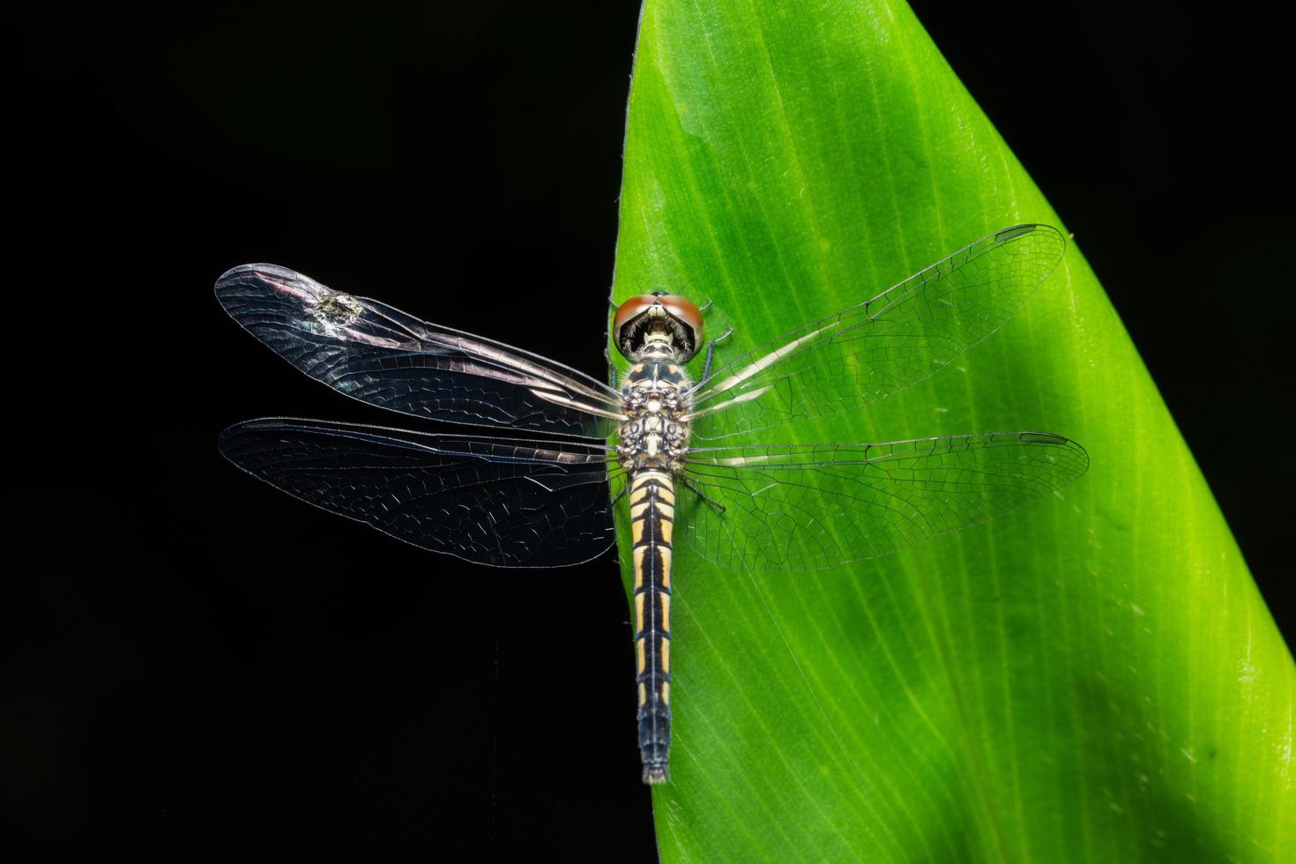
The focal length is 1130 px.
What would the dragonfly measure tip to tip, in cm?
5.7
